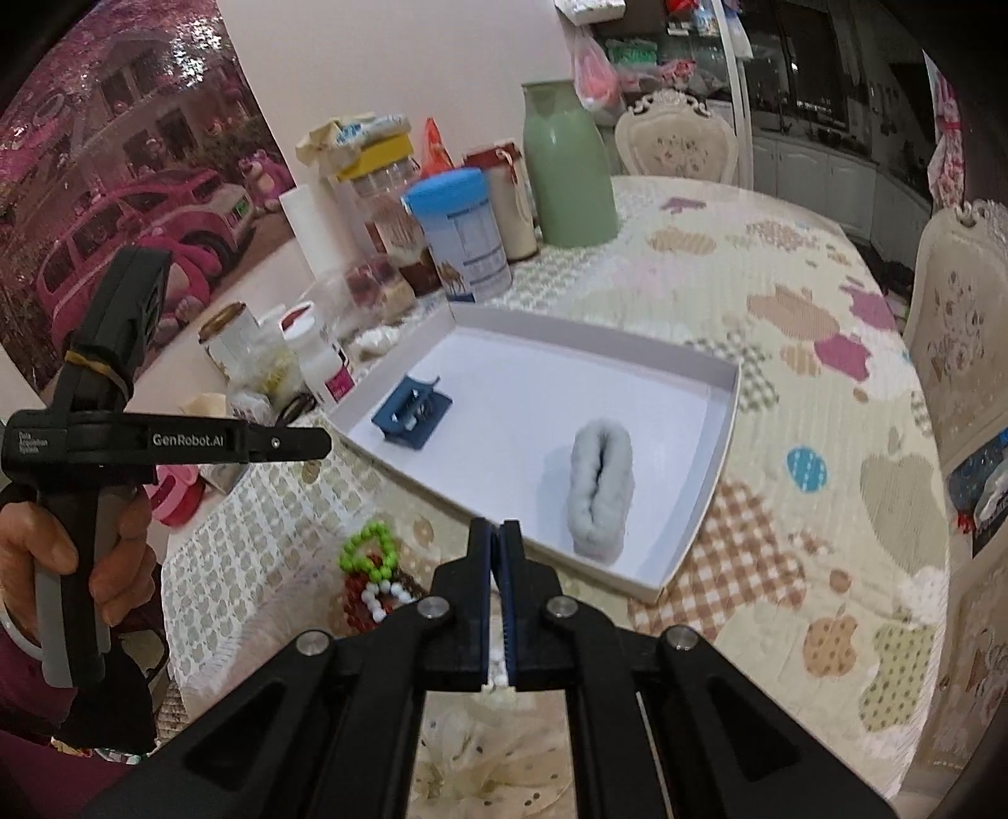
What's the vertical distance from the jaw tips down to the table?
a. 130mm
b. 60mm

a.

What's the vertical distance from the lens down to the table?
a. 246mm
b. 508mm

a.

